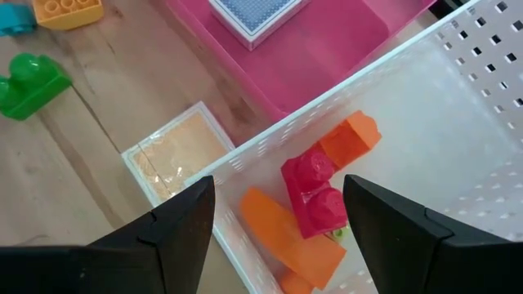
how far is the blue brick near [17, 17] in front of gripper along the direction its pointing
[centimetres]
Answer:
18.6
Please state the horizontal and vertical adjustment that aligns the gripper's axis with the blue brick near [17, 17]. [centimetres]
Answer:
left: 24.5, then up: 8.3
